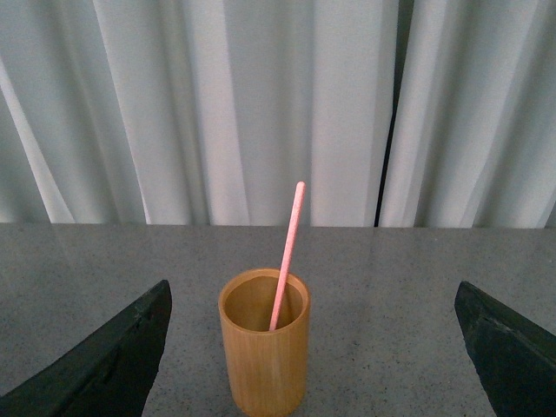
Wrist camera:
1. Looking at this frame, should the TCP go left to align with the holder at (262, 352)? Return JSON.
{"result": true}
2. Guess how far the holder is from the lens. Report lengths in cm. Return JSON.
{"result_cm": 28.3}
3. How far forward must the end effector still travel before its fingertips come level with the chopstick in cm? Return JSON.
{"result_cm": 18.5}
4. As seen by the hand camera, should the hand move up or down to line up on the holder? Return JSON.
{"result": "down"}
